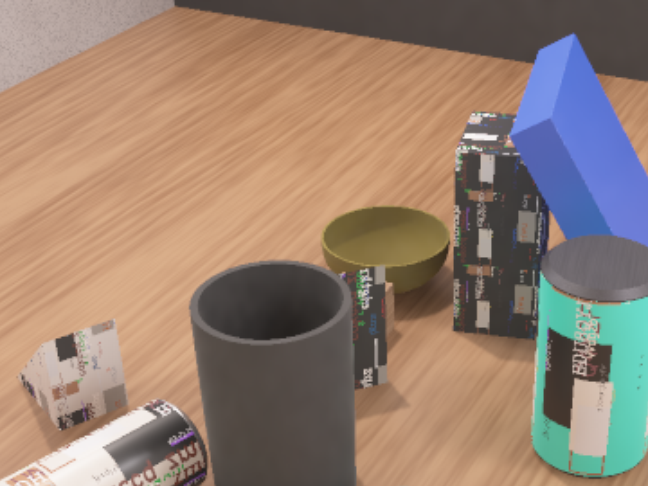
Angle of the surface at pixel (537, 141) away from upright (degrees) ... 0
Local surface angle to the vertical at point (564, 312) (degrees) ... 0
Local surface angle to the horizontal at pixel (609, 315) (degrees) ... 90
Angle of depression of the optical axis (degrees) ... 29
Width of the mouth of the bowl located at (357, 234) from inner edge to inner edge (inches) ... 3
